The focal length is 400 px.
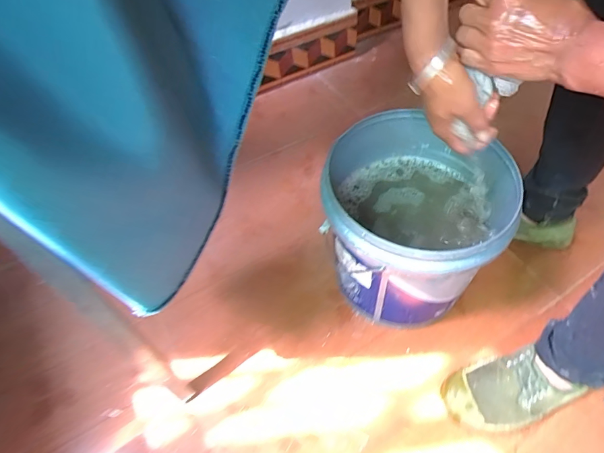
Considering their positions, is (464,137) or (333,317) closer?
(464,137)

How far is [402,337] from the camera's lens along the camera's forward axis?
2.151 feet

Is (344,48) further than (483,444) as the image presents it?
Yes

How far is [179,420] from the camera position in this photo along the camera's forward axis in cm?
59.8

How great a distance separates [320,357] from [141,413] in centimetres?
27.3

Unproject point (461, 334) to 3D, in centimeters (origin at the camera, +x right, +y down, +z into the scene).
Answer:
(26.6, 17.9, 64.6)

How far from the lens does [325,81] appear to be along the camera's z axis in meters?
1.128

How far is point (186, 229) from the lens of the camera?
1.502 ft

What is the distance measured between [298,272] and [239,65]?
1.172 feet

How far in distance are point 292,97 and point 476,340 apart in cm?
75.5

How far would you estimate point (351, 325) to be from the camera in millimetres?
677

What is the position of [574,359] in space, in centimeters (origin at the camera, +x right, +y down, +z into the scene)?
(34.5, 16.9, 47.9)

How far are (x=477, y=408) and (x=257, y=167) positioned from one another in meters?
0.625

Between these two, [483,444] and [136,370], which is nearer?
[483,444]

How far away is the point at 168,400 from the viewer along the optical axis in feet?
2.014

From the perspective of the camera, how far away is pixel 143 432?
1.938ft

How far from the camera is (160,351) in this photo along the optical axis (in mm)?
658

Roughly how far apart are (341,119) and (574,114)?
1.795ft

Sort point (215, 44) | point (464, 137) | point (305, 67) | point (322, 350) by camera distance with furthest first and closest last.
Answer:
1. point (305, 67)
2. point (322, 350)
3. point (215, 44)
4. point (464, 137)

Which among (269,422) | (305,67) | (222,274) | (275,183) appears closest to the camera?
(269,422)

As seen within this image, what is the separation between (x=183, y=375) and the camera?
24.89 inches

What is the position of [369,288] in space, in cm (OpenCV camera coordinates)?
(9.9, 8.9, 57.3)

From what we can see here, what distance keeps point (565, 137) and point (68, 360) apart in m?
0.838
